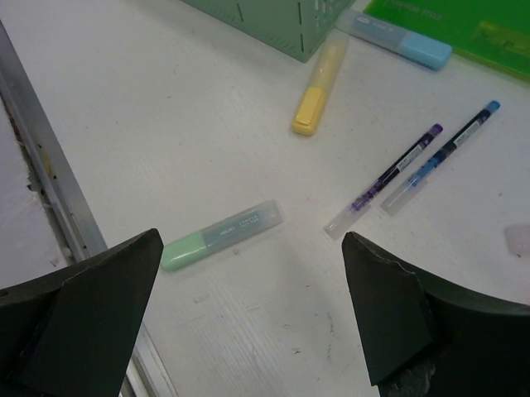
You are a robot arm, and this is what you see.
Question: Could the gripper sweep through the whole left half of the photo and hit the green folder?
Answer: No.

Question: In which direction, leftward or rightward from the camera, would a sideways sweep of the mint-green highlighter at 225,233 bring it into contact with the blue highlighter at 416,47?
Answer: Rightward.

Question: Slicing the image top to bottom at a point between the mint-green highlighter at 225,233 and the blue highlighter at 416,47, would the mint-green highlighter at 225,233 be in the left or right half?
Answer: Left.

Question: Suppose the gripper picks items starting from the bottom of the frame and working up. Which of the green folder or the mint-green highlighter at 225,233 does it pick second?
Answer: The green folder.

